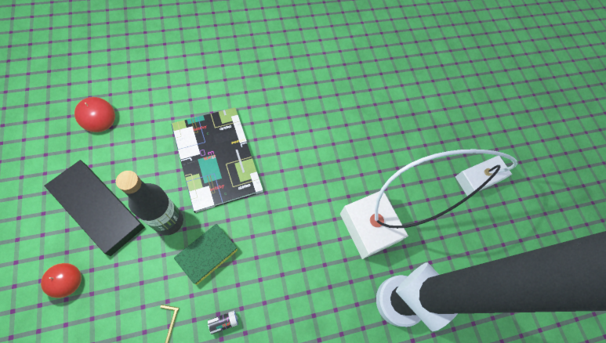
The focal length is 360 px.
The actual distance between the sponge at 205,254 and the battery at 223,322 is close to 128 millimetres.
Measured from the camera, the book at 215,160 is 793 millimetres away.
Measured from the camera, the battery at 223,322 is 662 millimetres away.
